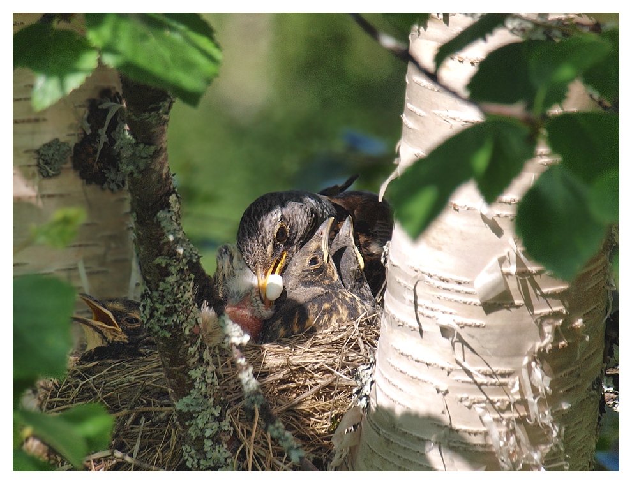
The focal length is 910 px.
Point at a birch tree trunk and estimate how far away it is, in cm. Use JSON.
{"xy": [479, 317], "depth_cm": 40.9}
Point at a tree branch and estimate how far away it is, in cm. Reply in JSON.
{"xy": [170, 277], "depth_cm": 41.9}
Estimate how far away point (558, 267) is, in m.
0.267
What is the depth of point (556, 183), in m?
0.266
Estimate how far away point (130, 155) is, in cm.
39.5
